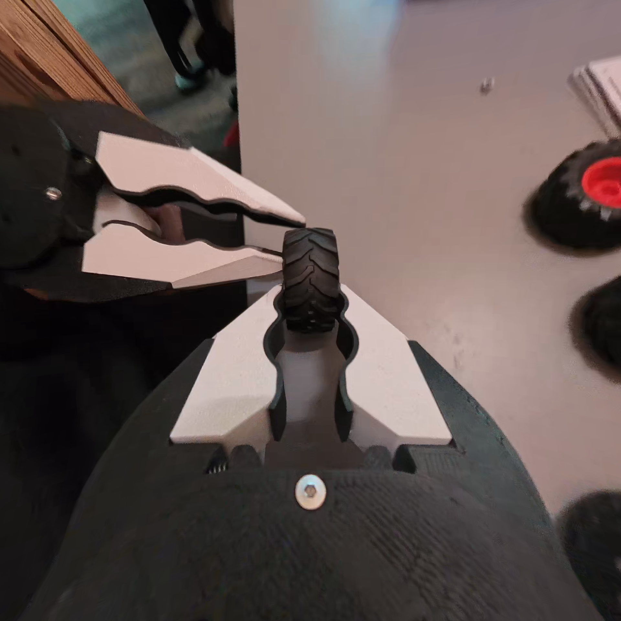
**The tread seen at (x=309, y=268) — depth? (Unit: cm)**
11.6 cm

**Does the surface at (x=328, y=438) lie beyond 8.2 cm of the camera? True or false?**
true

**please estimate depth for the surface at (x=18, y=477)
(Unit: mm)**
141 mm

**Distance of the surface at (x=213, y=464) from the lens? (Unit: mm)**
61 mm

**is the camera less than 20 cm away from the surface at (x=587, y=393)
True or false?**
true

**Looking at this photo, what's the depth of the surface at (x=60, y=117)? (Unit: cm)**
12.0 cm

